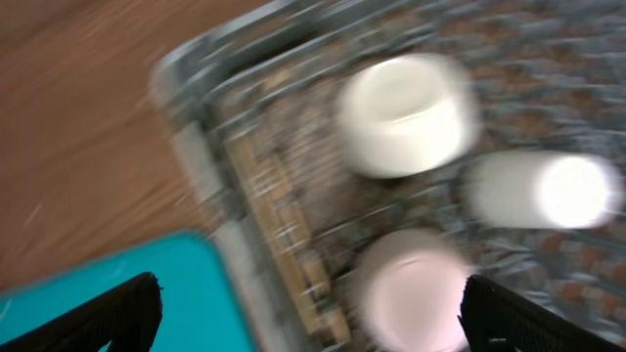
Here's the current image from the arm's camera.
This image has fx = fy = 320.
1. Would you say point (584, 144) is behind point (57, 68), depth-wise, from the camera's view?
no
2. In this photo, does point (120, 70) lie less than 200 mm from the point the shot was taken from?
no
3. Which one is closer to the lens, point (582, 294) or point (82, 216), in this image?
point (582, 294)
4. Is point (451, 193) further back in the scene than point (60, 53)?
no
